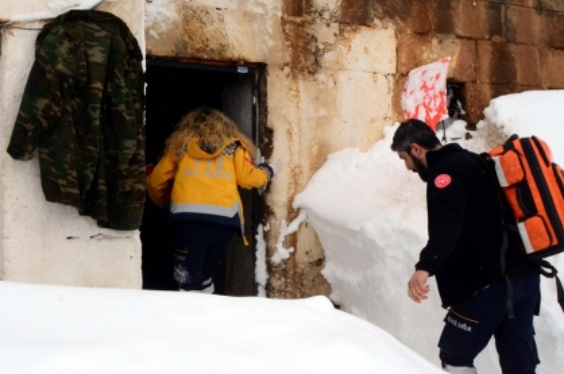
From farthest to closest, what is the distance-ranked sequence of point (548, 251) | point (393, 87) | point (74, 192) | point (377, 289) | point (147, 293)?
1. point (393, 87)
2. point (377, 289)
3. point (74, 192)
4. point (548, 251)
5. point (147, 293)

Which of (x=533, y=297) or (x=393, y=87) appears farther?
(x=393, y=87)

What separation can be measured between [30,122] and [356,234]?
2.39m

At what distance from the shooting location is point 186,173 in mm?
5024

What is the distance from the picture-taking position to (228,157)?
16.5ft

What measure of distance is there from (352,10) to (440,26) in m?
0.88

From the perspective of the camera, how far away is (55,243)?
13.9ft

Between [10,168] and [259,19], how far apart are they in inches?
89.3

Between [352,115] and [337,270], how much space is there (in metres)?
1.30

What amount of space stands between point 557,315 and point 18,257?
3.23 meters

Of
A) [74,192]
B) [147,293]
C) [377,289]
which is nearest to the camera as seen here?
[147,293]

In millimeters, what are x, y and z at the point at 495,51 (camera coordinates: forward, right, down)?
(6335, 1967, -1239)

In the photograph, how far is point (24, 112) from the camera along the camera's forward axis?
13.1 ft

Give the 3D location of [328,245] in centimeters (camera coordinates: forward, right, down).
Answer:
(545, 37, 46)

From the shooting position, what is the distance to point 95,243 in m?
4.34

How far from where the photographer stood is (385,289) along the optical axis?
4.90m

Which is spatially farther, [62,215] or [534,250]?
[62,215]

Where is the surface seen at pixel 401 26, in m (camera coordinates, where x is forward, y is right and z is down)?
(5.94, 1.03, -1.38)

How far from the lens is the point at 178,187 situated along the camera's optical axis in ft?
16.6

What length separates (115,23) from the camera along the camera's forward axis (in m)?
4.29

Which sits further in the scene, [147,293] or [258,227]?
[258,227]

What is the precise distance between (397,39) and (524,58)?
1.40 m

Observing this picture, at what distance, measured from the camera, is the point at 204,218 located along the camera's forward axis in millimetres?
4976
